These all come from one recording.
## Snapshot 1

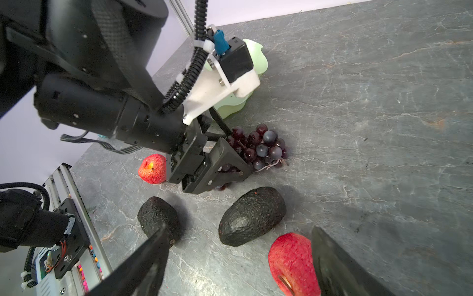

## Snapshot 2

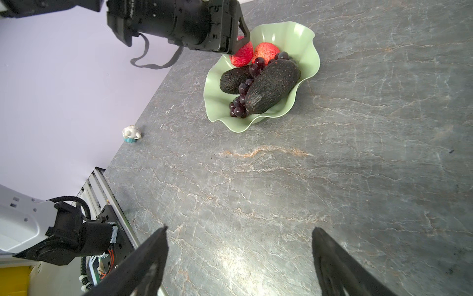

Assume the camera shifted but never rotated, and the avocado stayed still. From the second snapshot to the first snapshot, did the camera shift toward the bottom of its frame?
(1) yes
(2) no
(2) no
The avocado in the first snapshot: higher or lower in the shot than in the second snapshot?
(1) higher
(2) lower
(2) lower
